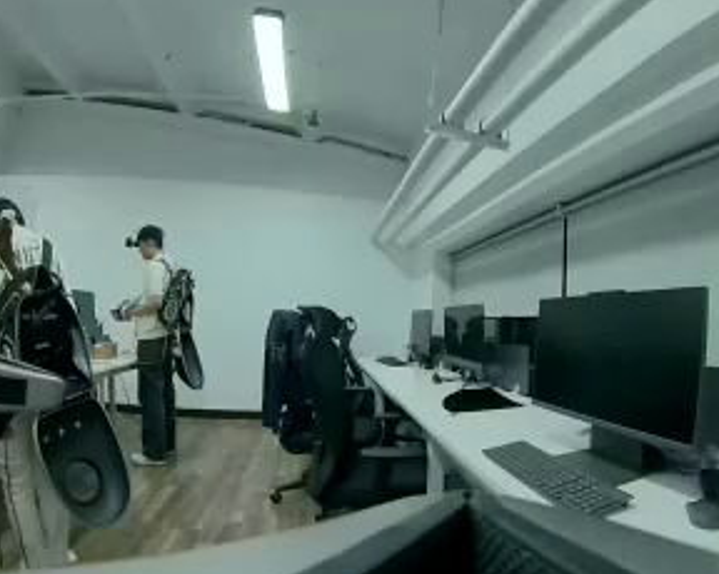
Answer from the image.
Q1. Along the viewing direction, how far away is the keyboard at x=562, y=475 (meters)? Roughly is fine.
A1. It's about 0.69 m away.

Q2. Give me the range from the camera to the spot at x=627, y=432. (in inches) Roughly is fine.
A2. Its depth is about 26 in.

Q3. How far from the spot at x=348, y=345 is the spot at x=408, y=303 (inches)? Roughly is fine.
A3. Close to 56 in.

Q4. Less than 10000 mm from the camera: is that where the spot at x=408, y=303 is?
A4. Yep.

